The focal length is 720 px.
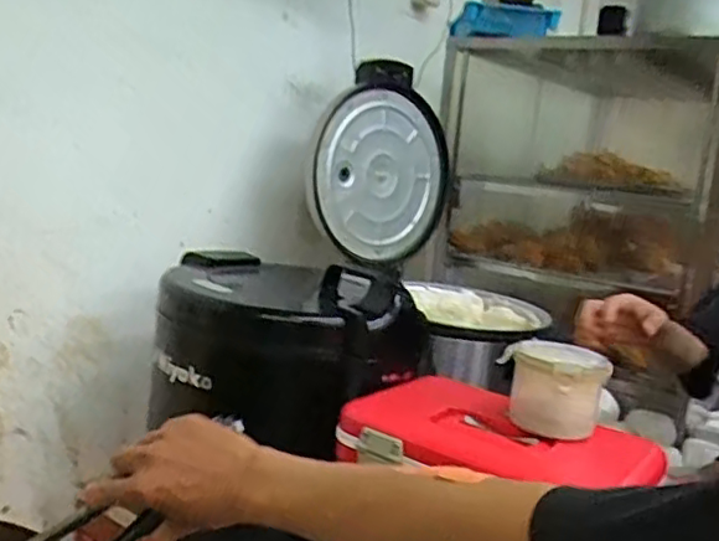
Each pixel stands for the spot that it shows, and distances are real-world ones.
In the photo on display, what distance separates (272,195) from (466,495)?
1.21 meters

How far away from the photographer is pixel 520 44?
1.66 metres

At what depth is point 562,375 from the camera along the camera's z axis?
0.76m

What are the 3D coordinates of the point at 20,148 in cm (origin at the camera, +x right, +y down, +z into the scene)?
(-56.1, -20.2, 118.8)

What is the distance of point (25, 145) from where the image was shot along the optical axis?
1.20 m

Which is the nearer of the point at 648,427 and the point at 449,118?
the point at 648,427

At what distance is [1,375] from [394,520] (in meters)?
0.93

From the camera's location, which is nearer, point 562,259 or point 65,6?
point 65,6

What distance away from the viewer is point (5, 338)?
1139 millimetres

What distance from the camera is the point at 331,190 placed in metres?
1.48

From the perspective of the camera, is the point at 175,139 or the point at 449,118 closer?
the point at 175,139

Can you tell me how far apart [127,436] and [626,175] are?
1.12m

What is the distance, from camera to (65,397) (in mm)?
1252

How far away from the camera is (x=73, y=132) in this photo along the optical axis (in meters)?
1.26

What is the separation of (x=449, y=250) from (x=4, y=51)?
1007 millimetres

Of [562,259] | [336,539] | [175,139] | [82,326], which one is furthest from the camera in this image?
[562,259]

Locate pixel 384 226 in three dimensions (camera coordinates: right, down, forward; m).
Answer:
(0.055, -0.096, 1.565)

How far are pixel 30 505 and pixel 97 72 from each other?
754mm

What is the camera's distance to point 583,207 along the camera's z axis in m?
1.60

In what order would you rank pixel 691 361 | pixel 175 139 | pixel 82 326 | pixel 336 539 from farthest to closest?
pixel 175 139 > pixel 82 326 > pixel 691 361 > pixel 336 539

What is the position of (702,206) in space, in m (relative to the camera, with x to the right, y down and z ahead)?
(0.727, -0.135, 1.525)

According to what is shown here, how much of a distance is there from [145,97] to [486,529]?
113.9 centimetres

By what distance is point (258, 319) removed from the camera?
92.4 cm
